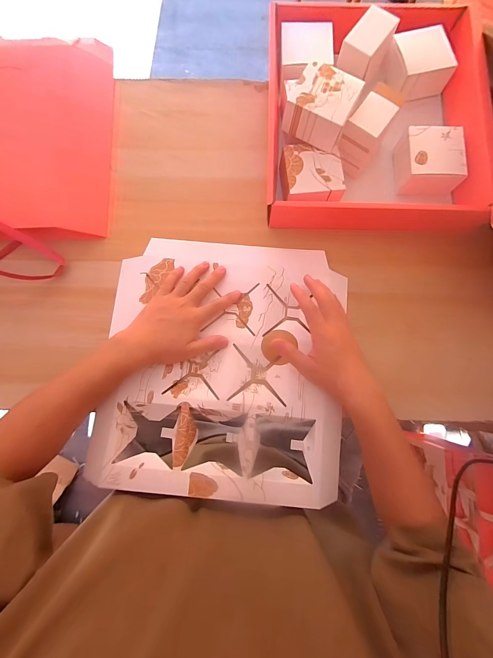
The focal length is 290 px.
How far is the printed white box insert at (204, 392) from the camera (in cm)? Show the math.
Endpoints: (214, 244), (216, 500)
Actual size ≈ 39.4 cm
Size in the image = √((216 − 214)² + (500 − 244)²) = 256 px
Depth = focal length × actual size / size in the image = 290 × 39.4 / 256 = 44.6 cm
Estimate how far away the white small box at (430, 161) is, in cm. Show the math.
Endpoints: (392, 161), (466, 161)
Actual size ≈ 11.7 cm
Size in the image = 466 − 392 = 74 px
Depth = focal length × actual size / size in the image = 290 × 11.7 / 74 = 45.9 cm
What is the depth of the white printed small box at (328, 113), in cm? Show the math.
Endpoints: (334, 66), (296, 140)
Actual size ≈ 12.3 cm
Size in the image = √((334 − 296)² + (140 − 66)²) = 83 px
Depth = focal length × actual size / size in the image = 290 × 12.3 / 83 = 43.0 cm
